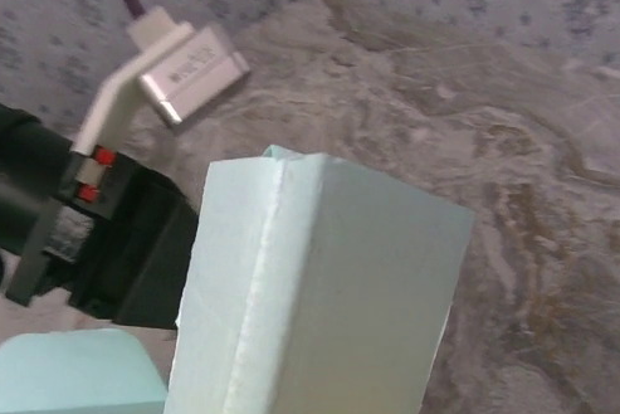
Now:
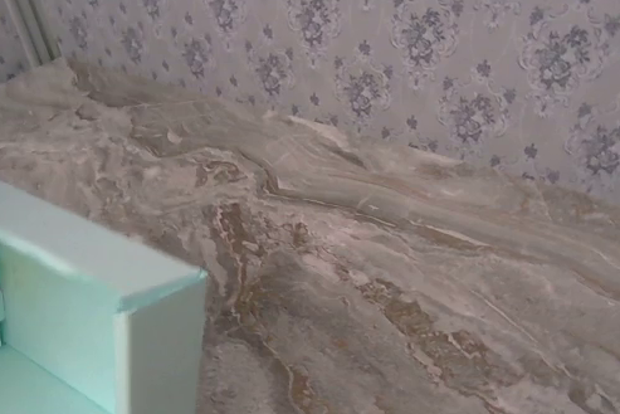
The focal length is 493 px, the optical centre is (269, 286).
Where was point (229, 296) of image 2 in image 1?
[519, 306]
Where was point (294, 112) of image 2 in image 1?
[607, 62]
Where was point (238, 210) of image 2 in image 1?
[529, 194]
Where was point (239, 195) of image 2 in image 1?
[531, 174]
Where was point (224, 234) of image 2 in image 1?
[512, 223]
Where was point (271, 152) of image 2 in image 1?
[574, 118]
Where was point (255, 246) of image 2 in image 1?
[554, 244]
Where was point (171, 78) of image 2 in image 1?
[440, 15]
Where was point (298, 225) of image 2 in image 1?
[616, 224]
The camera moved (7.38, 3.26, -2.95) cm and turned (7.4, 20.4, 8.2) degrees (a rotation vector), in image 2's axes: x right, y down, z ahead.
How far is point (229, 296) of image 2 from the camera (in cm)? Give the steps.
In image 1: (519, 306)
Lens distortion: small
Without the rotation = (519, 306) rotated by (-7.4, -20.4, -8.2) degrees = (331, 345)
Shift in x = 331 - 229 = 102 px
Pixels from centre = 331 - 269 = 62 px
Depth = (focal length * move right - pixels from centre * move ahead) / shift = (493 * 7.38 - 62 * (-2.95)) / 102 = (3638.34 - (-182.9)) / 102 = 3821.24 / 102 = 37.5 cm
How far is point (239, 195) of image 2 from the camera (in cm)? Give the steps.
In image 1: (531, 174)
Lens distortion: small
Without the rotation = (531, 174) rotated by (-7.4, -20.4, -8.2) degrees = (320, 228)
Shift in x = 320 - 239 = 81 px
Pixels from centre = 320 - 269 = 51 px
Depth = (focal length * move right - pixels from centre * move ahead) / shift = (493 * 7.38 - 51 * (-2.95)) / 81 = (3638.34 - (-150.45)) / 81 = 3788.79 / 81 = 46.8 cm
